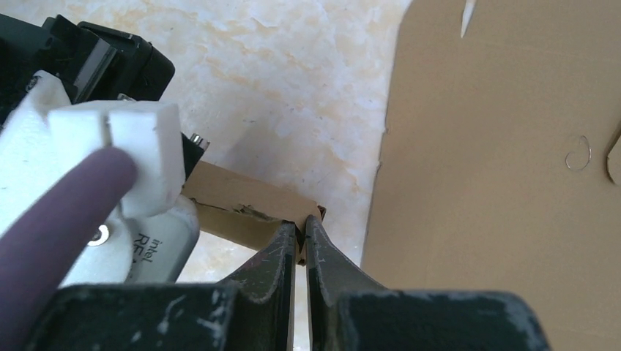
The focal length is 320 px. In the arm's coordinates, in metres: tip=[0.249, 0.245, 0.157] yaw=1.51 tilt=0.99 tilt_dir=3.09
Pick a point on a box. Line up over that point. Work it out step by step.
Box: pixel (494, 217)
Where the gripper would land: (306, 219)
Error right in the image ≈ 0.172 m
Error up in the image ≈ 0.002 m
Image right, in the arm's axes = (cos(yaw), sin(yaw)) = (cos(1.51), sin(1.51)) = (0.061, 0.998)
Image up, in the arm's axes = (-sin(yaw), cos(yaw)) = (-0.998, 0.061)
Move = error right × image right + error up × image up = 0.172 × (0.061, 0.998) + 0.002 × (-0.998, 0.061) = (0.008, 0.172) m
Goal = tip + move = (0.249, 0.245) + (0.008, 0.172) = (0.257, 0.417) m
Length of the move = √(0.008² + 0.172²) = 0.172 m
Lined up already (within 0.02 m)? 0.172 ≥ 0.02, so no
